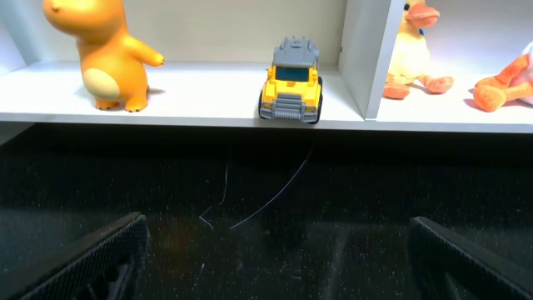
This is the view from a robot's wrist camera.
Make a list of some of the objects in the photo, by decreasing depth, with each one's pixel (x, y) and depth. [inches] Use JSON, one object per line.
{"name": "yellow duck plush toy", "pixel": [410, 57], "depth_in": 14.0}
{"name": "orange dinosaur figurine", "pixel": [515, 82], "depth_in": 12.0}
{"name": "orange dinosaur figurine", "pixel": [112, 60], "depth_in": 10.9}
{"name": "yellow toy truck", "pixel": [292, 90], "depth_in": 10.0}

